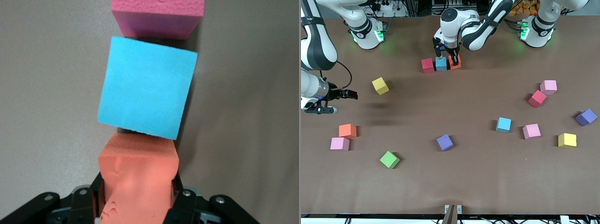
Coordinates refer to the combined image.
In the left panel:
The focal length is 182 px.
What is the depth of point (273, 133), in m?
0.192
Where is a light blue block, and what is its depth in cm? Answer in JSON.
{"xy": [147, 94], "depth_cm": 12.5}
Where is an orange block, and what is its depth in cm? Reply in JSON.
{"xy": [138, 179], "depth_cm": 13.0}
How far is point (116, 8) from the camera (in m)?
0.114
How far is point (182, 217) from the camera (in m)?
0.086
